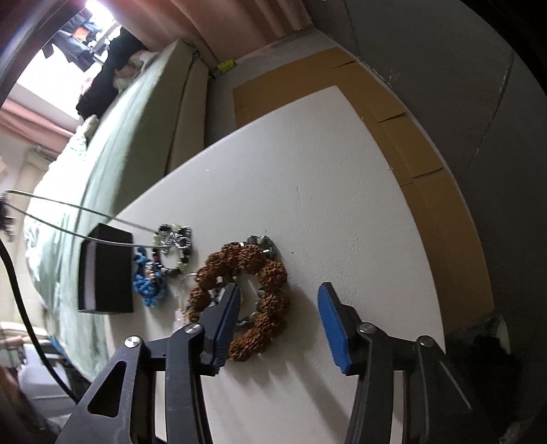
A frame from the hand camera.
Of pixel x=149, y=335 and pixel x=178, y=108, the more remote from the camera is pixel x=178, y=108.
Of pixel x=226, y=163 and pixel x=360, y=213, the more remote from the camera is pixel x=226, y=163.
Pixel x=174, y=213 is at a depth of 22.3 centimeters.
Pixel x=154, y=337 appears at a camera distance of 19.4 centimeters.
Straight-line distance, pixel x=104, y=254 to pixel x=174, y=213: 11.4 centimeters.
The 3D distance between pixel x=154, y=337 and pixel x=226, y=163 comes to 21.4 centimeters.
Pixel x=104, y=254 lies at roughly 20.2 centimeters from the camera.
